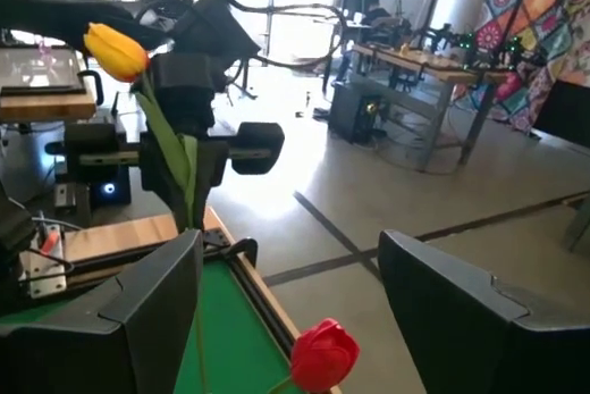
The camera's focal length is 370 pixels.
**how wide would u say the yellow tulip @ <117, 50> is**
Roughly 3.0 cm.

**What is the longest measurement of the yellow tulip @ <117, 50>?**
Best guess, 5.0 cm.

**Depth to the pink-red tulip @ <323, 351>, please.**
Around 20.0 cm.

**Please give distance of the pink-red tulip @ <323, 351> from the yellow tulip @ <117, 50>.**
23.9 cm or so.

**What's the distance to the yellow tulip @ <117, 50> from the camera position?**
It's 26.0 cm away.

